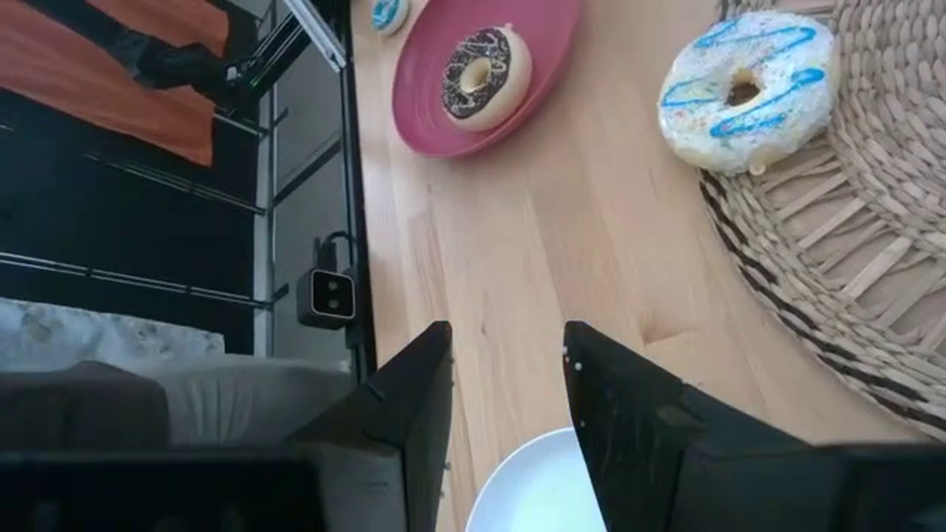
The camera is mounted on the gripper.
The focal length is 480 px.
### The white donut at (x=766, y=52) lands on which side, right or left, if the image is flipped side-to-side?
left

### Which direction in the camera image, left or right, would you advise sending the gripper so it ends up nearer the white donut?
right

